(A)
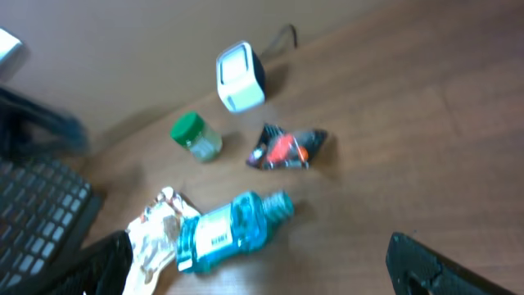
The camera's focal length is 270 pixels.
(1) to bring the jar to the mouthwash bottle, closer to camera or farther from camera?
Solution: closer
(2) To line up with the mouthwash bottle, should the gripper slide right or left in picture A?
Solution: left
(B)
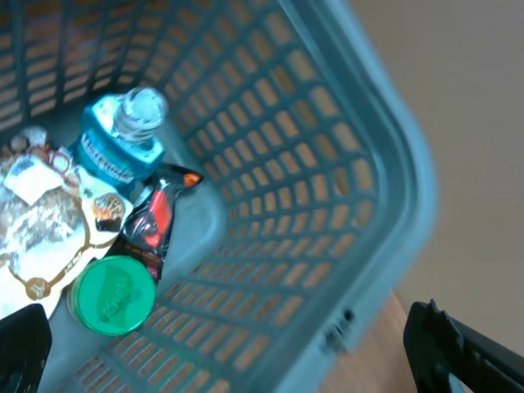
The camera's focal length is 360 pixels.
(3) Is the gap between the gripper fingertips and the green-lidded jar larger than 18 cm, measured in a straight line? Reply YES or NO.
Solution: YES
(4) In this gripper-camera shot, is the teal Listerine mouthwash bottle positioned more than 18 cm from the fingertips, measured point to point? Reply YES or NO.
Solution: YES
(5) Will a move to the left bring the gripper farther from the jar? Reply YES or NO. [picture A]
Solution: NO
